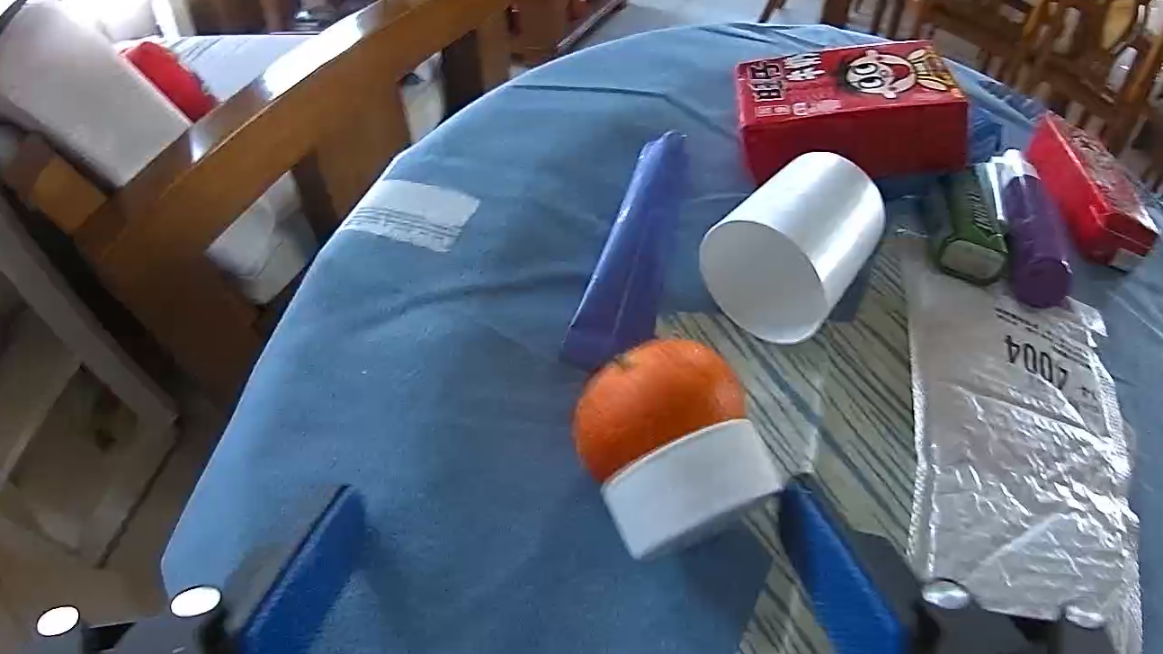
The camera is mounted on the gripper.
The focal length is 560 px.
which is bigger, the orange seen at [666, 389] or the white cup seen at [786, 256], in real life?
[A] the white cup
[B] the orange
A
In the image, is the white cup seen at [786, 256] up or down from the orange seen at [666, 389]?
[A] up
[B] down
A
